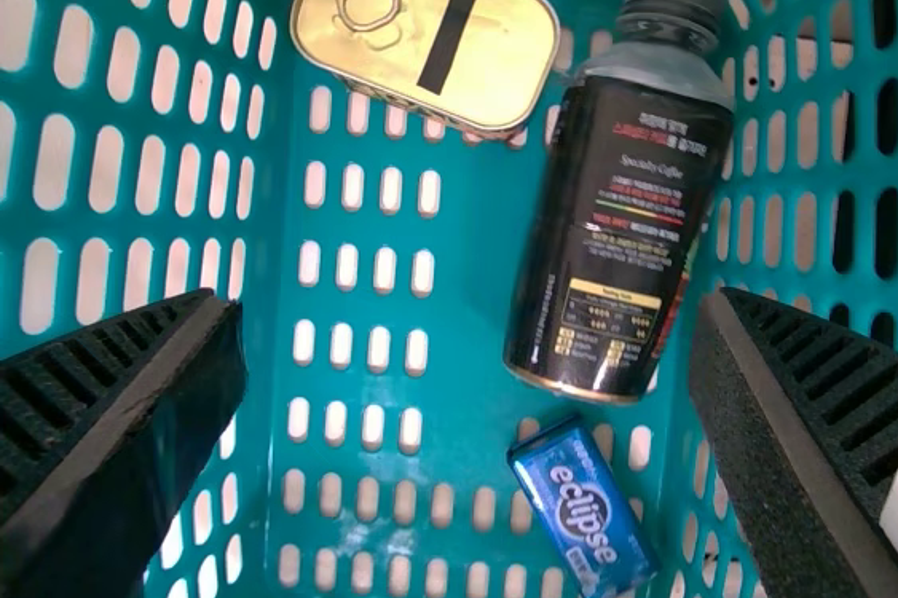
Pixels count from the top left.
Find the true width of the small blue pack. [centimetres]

3.7cm

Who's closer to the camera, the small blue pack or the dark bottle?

The dark bottle

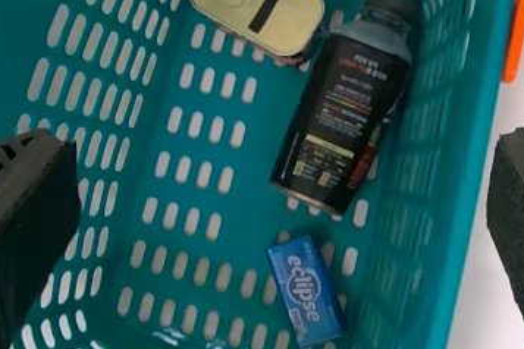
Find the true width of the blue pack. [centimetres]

3.6cm

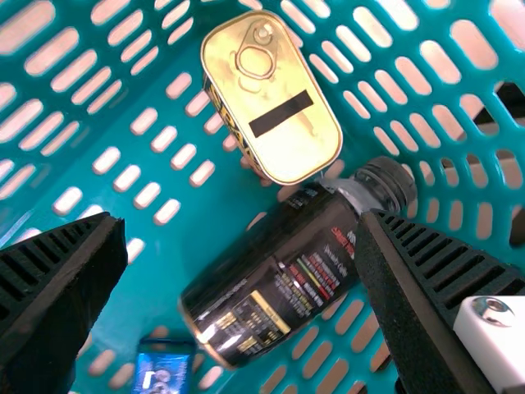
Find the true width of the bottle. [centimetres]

6.8cm

